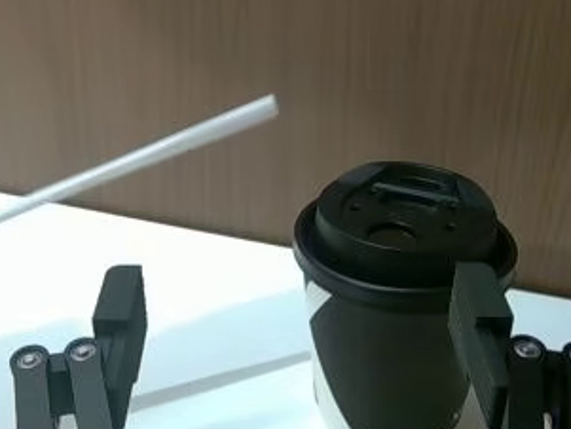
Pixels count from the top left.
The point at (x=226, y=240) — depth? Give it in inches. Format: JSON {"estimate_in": 19}
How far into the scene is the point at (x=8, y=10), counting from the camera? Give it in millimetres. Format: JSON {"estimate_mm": 460}
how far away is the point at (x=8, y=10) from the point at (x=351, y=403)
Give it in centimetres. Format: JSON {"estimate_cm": 32}
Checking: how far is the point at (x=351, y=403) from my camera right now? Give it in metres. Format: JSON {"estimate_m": 0.32}
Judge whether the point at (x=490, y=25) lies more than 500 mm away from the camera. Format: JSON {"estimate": false}
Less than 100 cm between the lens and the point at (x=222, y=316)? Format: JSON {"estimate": true}
